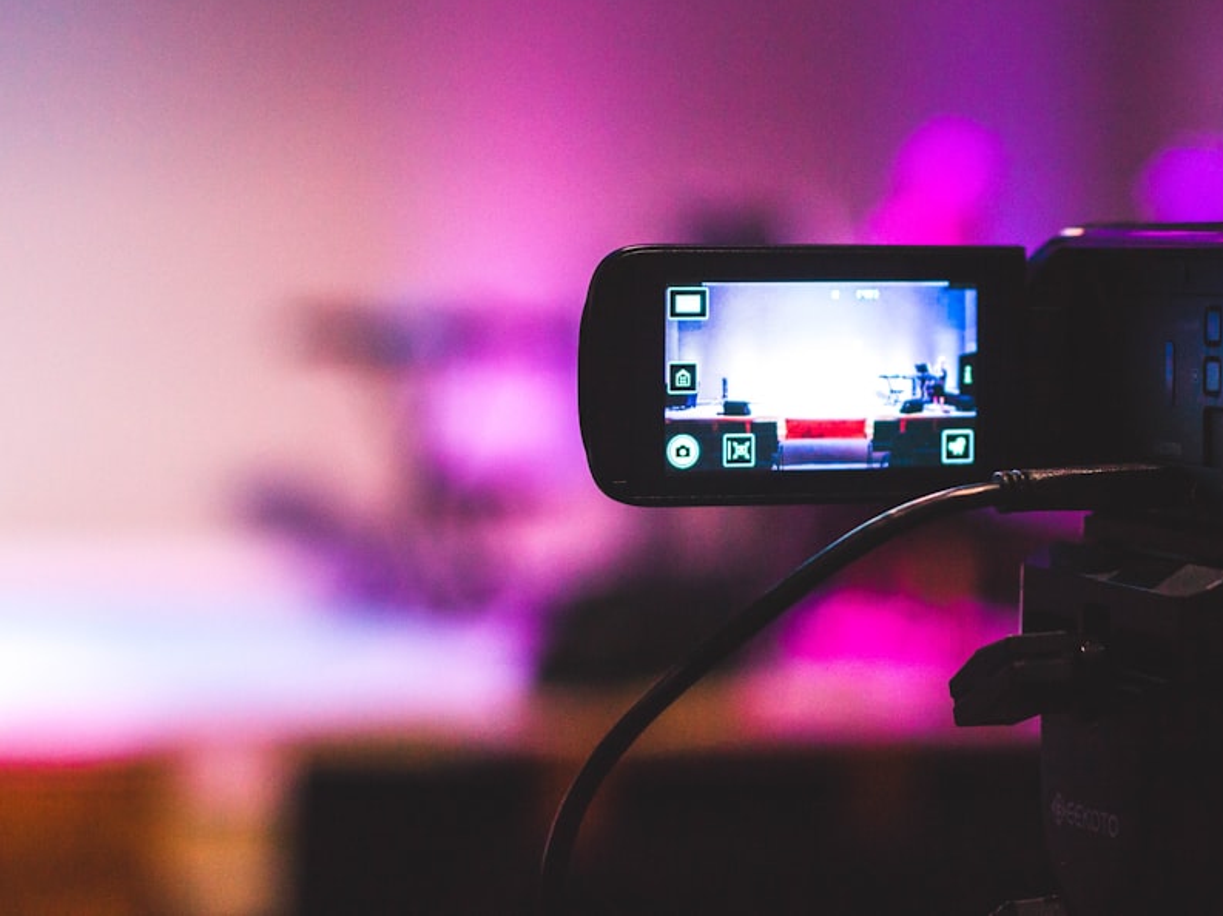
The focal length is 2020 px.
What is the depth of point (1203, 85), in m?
0.525
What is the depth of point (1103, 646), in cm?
33.6
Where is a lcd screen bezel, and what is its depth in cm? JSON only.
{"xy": [643, 366], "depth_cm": 34.7}
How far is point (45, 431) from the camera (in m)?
0.505
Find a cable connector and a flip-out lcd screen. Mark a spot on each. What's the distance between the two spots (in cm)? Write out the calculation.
Cable connector: pixel (1094, 488), depth ≈ 33.9 cm
Flip-out lcd screen: pixel (821, 375), depth ≈ 35.4 cm
Offset across the image ≈ 4.9 cm
Depth offset = 35.4 - 33.9 = 1.5 cm
Distance = √(offset across the image² + depth offset²) = √(4.9² + 1.5²) = 5.1 cm
